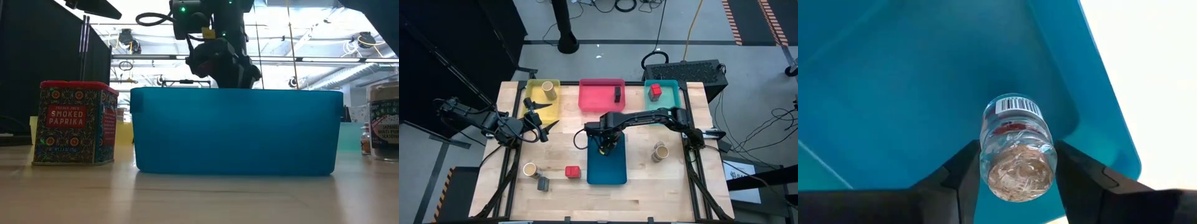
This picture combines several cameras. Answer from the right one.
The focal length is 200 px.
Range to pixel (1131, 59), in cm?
16.0
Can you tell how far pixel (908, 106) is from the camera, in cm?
17.4
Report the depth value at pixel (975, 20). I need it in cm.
14.8
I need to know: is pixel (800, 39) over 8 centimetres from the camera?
Yes.
